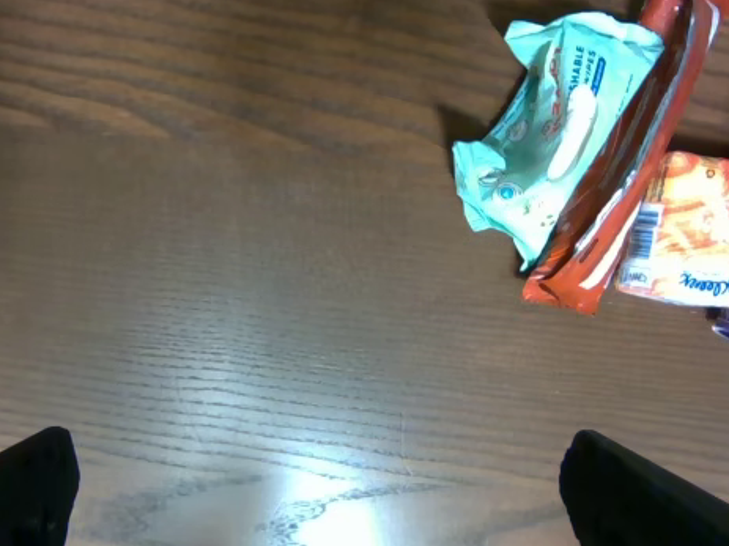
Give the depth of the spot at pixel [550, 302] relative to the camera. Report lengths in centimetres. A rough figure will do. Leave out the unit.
28
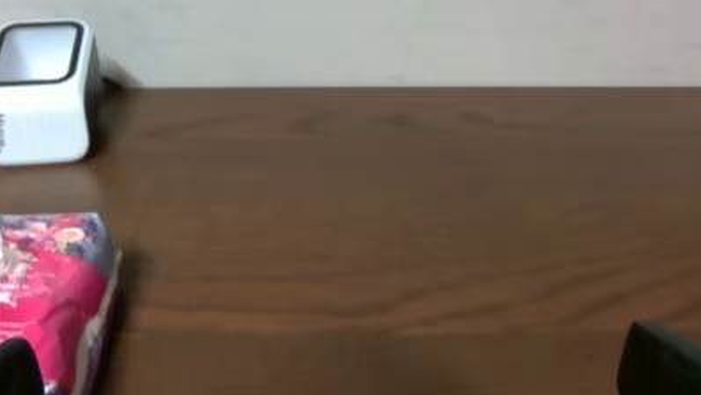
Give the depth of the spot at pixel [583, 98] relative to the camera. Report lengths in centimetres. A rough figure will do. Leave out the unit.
61
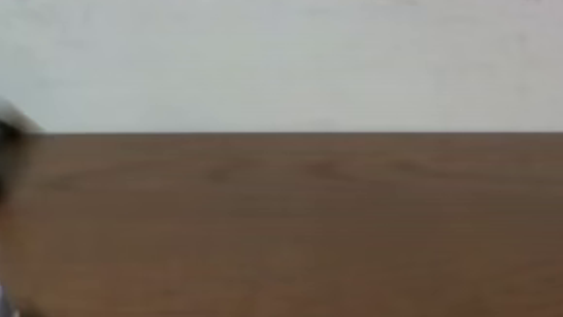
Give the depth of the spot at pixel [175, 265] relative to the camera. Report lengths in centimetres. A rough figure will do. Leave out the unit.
41
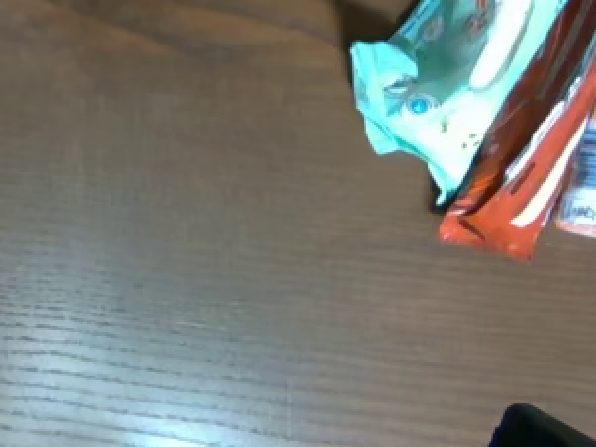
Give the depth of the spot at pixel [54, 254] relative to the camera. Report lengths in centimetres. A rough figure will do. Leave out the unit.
26
